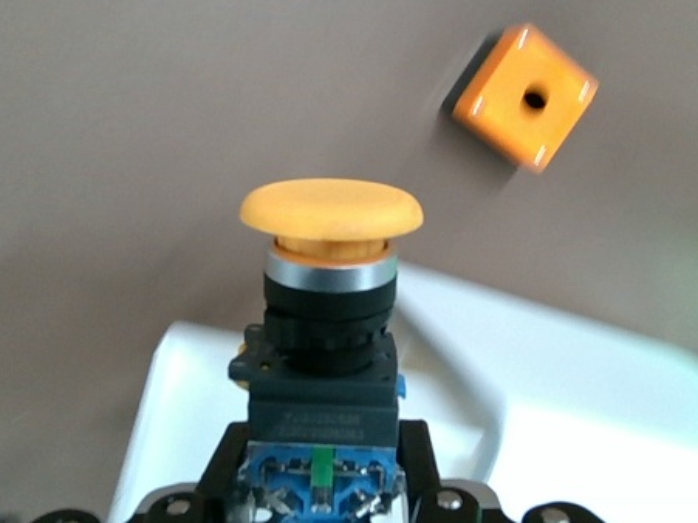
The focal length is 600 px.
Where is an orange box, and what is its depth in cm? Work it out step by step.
Location: (528, 93)
Edges: (482, 63), (571, 128)
Span in the image = sqrt((571 - 482)^2 + (128 - 63)^2) = 110 px
Actual span: about 8.4 cm
Depth = focal length * actual span / span in the image = 600 * 8.4 / 110 = 45.8 cm
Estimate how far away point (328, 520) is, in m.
0.133
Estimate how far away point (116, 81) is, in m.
0.434
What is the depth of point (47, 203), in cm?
44.3
